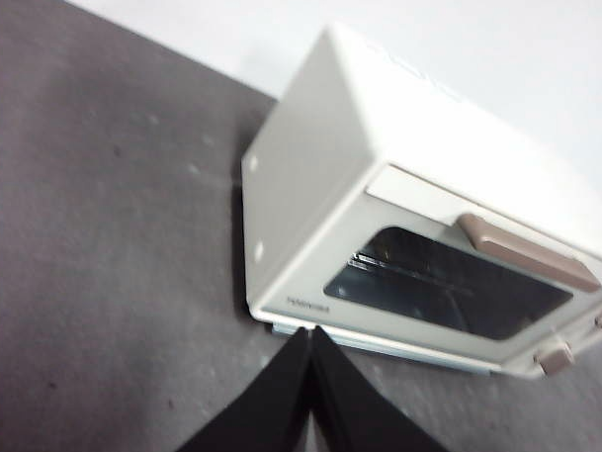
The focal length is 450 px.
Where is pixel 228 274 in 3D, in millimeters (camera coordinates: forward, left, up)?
(418, 67, -45)

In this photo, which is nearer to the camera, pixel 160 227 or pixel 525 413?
pixel 160 227

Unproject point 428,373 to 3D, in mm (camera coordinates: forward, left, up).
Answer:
(469, -134, -155)

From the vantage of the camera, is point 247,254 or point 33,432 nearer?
point 33,432

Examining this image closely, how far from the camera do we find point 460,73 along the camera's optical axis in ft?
2.31

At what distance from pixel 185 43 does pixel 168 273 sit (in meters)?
0.42

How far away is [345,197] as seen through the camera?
286 millimetres

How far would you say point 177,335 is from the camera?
0.35 m

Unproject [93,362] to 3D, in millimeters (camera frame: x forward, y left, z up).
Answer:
(301, 137, -90)

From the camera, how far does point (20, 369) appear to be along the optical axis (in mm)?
276

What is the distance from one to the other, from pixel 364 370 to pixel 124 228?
254 millimetres

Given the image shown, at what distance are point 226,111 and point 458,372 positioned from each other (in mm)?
445

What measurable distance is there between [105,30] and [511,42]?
1.900ft

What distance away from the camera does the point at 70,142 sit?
428 millimetres

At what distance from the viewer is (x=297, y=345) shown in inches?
4.21

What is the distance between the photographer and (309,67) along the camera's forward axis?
399mm

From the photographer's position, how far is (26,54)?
0.48 m

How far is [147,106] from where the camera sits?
1.754 feet

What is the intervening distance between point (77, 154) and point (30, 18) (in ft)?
0.76

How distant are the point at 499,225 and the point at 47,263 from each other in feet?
1.07

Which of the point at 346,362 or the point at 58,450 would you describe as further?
the point at 58,450

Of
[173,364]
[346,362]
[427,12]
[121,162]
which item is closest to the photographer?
[346,362]

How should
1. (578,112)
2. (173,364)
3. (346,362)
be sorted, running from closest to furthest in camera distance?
(346,362) < (173,364) < (578,112)
